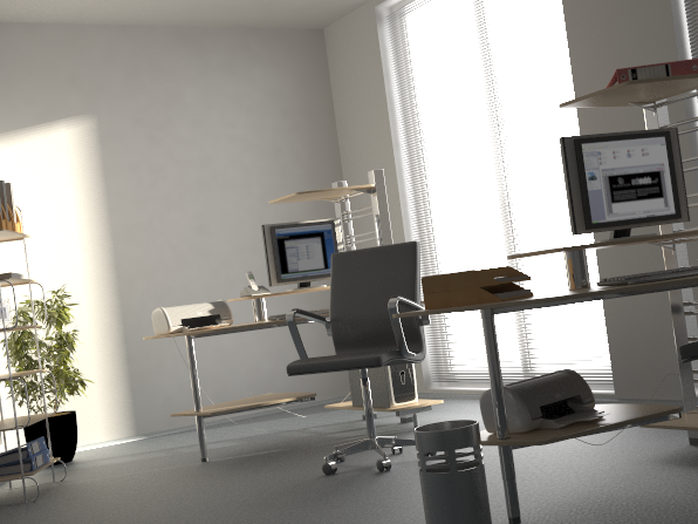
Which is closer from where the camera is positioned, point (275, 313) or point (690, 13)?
point (690, 13)

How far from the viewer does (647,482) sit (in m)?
3.75

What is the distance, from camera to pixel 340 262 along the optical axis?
536cm

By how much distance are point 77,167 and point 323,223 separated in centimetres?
204

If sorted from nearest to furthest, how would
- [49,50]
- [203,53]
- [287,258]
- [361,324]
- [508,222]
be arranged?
[361,324], [287,258], [508,222], [49,50], [203,53]

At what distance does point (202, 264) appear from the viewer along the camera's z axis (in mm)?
7779

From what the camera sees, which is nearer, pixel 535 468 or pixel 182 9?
pixel 535 468

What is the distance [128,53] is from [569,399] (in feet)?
16.4

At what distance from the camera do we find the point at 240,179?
7995mm

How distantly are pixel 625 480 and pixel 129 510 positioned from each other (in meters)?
2.17

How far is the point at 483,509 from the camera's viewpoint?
3209 millimetres

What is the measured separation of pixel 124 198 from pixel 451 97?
2.45 m

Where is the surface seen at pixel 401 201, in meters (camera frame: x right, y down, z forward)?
(0.39, -0.45, 7.73)

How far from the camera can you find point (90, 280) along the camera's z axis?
736 cm

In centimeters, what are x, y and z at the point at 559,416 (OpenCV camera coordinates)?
(74, 55, 364)

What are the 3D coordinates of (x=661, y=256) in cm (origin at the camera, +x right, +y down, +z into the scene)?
(168, -3, 554)

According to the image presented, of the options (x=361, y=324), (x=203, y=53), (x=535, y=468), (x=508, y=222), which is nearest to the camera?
(x=535, y=468)

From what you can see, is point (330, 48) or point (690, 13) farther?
point (330, 48)

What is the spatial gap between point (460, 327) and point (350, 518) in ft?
11.9

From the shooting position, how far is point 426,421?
6.28 m

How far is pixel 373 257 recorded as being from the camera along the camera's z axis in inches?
208

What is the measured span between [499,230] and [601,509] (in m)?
3.74

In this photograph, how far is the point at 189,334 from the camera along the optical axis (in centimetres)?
572
